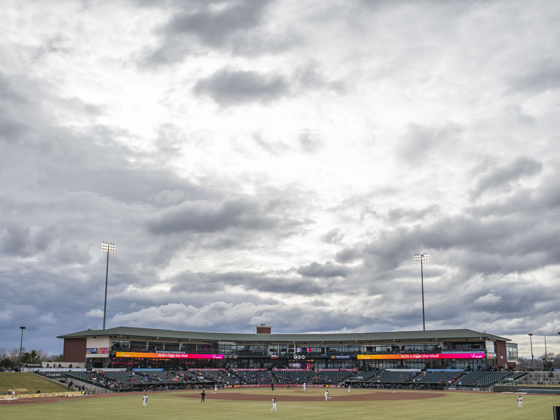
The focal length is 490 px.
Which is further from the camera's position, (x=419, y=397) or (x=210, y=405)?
(x=419, y=397)

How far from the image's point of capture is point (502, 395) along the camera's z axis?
76.0 meters

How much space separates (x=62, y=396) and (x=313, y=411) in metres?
42.8

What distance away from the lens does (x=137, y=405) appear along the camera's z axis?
6084cm

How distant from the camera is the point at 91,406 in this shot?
5860cm

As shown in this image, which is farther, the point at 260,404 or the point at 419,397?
the point at 419,397

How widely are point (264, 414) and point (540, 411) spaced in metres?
27.6

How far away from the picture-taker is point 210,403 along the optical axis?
65843 millimetres

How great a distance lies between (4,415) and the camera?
47145mm

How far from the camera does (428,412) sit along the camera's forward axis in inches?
1988

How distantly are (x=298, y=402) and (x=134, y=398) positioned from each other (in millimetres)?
24962

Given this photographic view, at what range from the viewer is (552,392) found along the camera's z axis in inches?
2965

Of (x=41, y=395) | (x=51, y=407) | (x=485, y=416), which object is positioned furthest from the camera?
(x=41, y=395)

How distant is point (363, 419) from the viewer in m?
45.7

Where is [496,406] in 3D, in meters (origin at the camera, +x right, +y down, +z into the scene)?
(25.14, 22.86, 57.21)

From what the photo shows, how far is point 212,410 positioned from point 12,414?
19.8 m

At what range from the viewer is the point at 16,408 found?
5450cm

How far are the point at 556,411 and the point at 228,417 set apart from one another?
3216 cm

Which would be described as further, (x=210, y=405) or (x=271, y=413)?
(x=210, y=405)

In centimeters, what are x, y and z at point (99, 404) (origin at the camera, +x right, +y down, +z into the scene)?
(-2270, 2445, 6213)

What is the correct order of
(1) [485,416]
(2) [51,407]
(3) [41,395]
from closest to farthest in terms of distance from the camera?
(1) [485,416] < (2) [51,407] < (3) [41,395]

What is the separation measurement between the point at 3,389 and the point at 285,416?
4939 centimetres

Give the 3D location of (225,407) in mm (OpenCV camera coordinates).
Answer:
(-6568, 23641, 58959)
